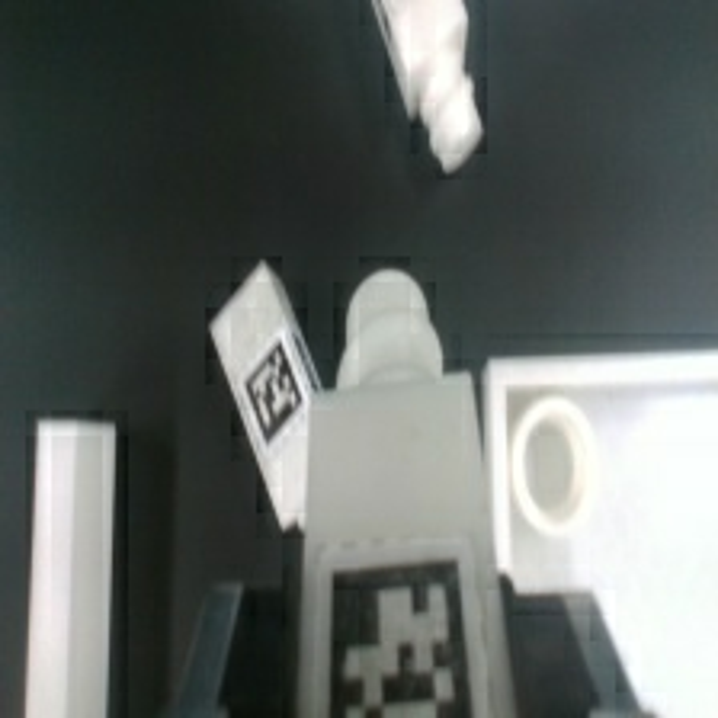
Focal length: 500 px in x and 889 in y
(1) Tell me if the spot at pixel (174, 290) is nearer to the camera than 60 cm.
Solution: yep
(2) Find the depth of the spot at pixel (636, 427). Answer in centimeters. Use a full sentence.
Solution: The distance from the camera to the spot at pixel (636, 427) is 23.0 cm.
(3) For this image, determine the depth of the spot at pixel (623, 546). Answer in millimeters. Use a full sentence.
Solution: The spot at pixel (623, 546) appears at a camera distance of 227 mm.
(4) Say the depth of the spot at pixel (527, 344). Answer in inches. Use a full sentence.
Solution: The camera is separated from the spot at pixel (527, 344) by 9.4 in.
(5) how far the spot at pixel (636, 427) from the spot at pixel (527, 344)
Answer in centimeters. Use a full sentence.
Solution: distance from the spot at pixel (636, 427) to the spot at pixel (527, 344) is roughly 5.2 cm
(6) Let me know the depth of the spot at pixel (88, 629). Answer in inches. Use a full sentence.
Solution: The spot at pixel (88, 629) is at a depth of 8.9 in.
